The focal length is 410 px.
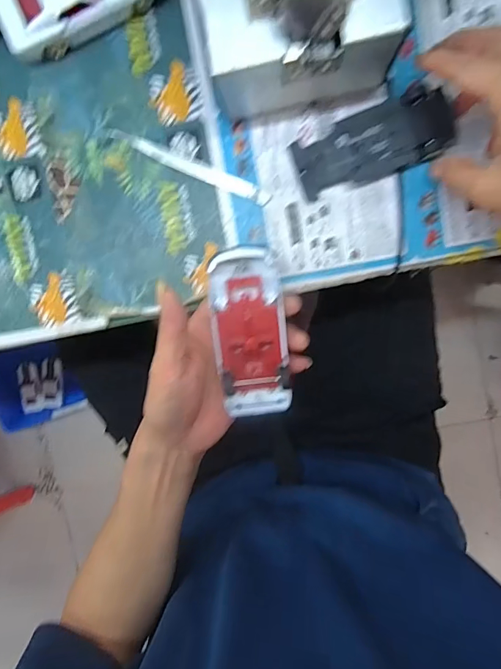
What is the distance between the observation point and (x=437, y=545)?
0.357m

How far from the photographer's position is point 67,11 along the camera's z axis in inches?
11.94

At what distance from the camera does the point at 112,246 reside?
0.352m

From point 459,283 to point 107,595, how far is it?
102.1 centimetres

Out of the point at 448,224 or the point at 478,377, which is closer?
the point at 448,224

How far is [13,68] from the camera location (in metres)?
0.341

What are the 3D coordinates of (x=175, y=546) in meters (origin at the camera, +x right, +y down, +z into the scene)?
(-0.068, 0.192, 0.373)

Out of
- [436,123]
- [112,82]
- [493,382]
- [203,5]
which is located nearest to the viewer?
[203,5]

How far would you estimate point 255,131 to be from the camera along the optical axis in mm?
334

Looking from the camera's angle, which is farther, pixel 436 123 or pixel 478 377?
pixel 478 377

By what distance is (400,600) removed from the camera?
305mm

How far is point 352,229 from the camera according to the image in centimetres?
33.9

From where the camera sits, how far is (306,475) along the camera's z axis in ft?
1.523

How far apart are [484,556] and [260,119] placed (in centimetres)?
124.6

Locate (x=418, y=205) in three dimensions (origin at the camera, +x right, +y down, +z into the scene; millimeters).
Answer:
(135, -103, 331)

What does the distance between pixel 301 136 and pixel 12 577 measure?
1811 mm

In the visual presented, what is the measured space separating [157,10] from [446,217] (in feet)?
0.926

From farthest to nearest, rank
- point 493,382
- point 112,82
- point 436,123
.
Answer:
point 493,382, point 112,82, point 436,123

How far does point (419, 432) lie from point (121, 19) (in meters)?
0.515

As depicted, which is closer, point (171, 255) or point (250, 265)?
point (250, 265)

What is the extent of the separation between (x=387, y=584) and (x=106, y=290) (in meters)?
0.331

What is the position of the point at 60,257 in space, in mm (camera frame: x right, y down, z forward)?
(-166, -67, 360)

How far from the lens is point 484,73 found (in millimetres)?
248
